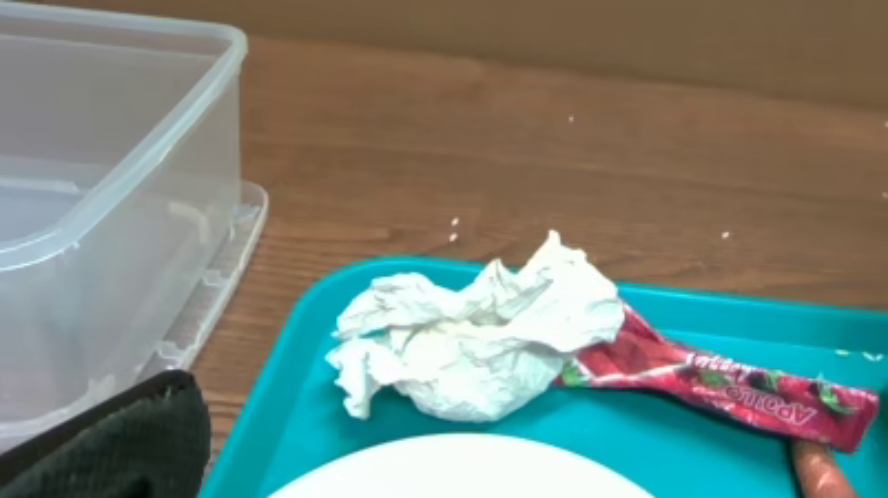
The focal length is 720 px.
measured fingertip distance to the red wrapper: 223mm
